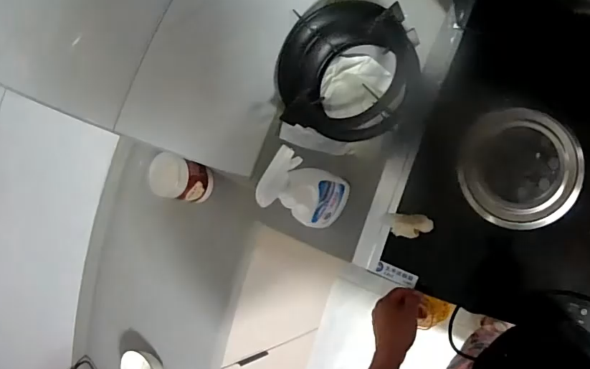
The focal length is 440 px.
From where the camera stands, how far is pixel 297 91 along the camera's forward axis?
2.484 feet

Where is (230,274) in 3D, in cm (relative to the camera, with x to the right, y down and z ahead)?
(-14.8, 18.8, 93.2)

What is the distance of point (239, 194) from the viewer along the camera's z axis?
932 millimetres

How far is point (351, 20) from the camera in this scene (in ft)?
2.533

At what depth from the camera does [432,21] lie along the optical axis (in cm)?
79.1

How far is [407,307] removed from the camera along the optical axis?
26.38 inches

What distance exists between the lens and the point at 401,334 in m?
0.639

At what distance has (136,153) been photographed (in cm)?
102.4

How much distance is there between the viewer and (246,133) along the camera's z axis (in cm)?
80.7

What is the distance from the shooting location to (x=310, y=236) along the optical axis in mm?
855
